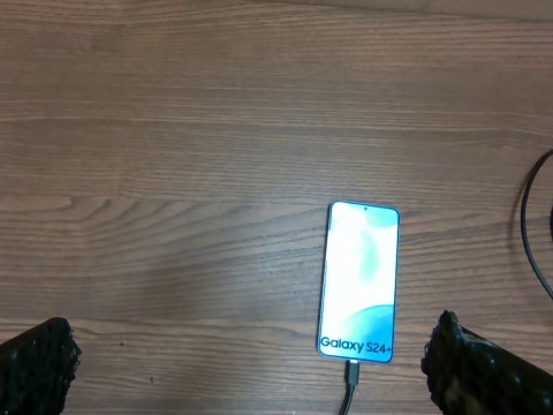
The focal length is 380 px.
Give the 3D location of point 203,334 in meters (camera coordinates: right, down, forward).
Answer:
(-0.073, 0.126, 0.366)

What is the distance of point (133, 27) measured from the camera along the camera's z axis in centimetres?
43.2

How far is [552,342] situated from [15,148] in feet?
1.993

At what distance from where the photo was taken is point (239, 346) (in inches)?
14.47

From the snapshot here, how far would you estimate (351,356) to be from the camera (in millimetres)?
370

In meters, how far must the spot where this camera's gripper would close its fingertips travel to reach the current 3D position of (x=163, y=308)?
0.300

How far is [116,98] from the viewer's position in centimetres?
41.0

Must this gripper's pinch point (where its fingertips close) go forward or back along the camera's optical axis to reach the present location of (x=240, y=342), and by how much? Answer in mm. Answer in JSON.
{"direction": "forward", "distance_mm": 273}

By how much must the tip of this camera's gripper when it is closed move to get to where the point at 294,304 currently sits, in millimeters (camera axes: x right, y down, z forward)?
(23, 65, 288)

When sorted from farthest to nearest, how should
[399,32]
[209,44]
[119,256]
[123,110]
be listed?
[399,32] → [209,44] → [123,110] → [119,256]

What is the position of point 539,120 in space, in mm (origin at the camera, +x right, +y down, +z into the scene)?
(316, -105, 463)

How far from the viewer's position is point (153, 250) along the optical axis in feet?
1.241

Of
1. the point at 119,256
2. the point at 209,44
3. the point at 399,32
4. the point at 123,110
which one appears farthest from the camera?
the point at 399,32

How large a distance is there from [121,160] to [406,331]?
0.349 metres

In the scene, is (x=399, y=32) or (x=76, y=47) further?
(x=399, y=32)

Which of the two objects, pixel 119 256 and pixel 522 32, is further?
pixel 522 32

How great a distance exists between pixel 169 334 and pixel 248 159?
0.651 feet

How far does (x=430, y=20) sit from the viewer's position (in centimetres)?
47.8

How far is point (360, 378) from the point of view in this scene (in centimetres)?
37.5

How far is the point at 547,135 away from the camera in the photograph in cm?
45.9

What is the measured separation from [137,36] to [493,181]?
44.6 centimetres

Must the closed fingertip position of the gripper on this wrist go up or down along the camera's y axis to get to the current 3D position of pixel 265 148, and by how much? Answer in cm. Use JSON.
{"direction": "up", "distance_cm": 10.0}

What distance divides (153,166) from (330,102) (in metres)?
0.213

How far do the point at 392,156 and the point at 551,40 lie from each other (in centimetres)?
27.4

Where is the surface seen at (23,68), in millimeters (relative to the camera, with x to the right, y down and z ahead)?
(-286, -157, 406)

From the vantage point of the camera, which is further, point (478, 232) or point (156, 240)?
point (478, 232)

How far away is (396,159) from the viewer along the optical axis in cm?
43.1
